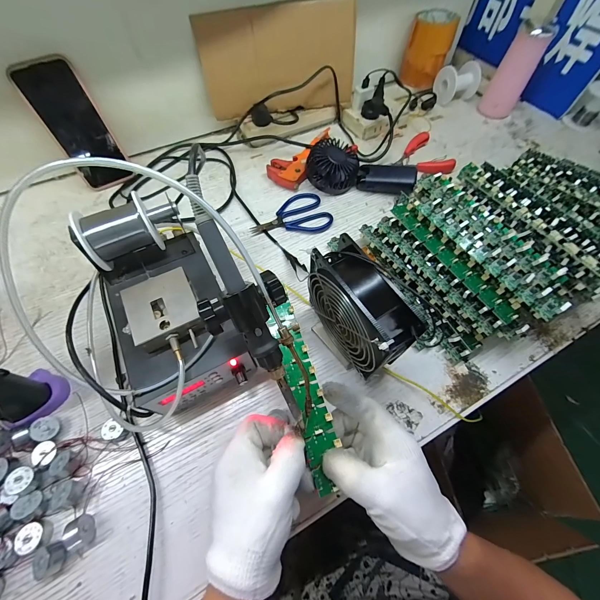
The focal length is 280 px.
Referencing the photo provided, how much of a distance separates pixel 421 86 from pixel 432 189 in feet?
1.295

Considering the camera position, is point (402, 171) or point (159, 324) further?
point (402, 171)

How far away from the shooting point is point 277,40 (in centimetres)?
44.0

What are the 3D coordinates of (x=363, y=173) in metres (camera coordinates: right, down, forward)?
(0.105, -0.209, 0.460)

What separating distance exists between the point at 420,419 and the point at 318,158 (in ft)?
1.290

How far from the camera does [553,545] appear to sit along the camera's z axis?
0.664 meters

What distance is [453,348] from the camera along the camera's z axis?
0.339 m

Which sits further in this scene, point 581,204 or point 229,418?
point 581,204

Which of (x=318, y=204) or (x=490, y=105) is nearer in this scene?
(x=318, y=204)

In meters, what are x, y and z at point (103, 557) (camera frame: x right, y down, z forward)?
(-0.178, 0.233, 0.252)

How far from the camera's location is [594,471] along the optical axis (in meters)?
0.924

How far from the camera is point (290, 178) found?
0.464 meters

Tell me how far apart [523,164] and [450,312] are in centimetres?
27.2

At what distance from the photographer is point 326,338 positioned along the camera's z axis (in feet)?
1.126

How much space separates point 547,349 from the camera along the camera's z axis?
342 mm

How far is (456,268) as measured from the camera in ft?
1.103

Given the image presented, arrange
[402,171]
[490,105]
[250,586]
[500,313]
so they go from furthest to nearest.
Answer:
[490,105] > [402,171] > [500,313] > [250,586]

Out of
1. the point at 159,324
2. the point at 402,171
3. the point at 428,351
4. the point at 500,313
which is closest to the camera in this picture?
the point at 159,324

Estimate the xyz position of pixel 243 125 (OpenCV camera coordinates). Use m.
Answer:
(-0.104, -0.323, 0.517)

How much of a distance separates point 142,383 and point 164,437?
8.2 centimetres

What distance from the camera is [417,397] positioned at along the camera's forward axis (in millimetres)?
320

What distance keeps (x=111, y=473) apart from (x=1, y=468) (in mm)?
96

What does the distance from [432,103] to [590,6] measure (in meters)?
0.247
